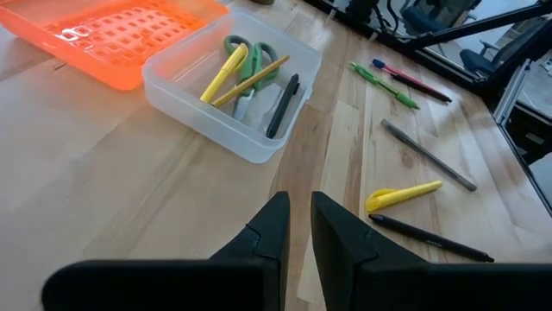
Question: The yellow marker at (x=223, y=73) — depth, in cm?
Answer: Approx. 29.4 centimetres.

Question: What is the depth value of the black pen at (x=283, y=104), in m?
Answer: Approx. 0.315 metres.

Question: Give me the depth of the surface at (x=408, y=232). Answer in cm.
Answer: Approx. 26.7 centimetres.

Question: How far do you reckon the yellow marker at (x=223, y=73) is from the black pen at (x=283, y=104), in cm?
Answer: Approx. 7.3 centimetres.

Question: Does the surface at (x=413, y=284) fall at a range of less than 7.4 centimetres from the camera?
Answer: Yes.

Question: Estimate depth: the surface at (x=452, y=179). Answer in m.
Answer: Approx. 0.371 metres.

